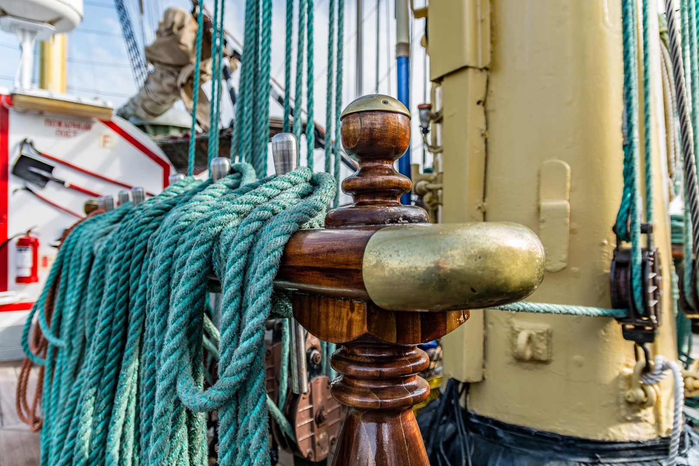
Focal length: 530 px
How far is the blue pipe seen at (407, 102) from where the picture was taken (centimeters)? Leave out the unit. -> 186.3
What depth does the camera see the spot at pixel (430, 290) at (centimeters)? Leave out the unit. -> 53.8
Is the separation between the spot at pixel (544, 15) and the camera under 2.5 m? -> yes
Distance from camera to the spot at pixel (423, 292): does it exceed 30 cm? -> yes
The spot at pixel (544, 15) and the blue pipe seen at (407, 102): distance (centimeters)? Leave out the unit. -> 62.8
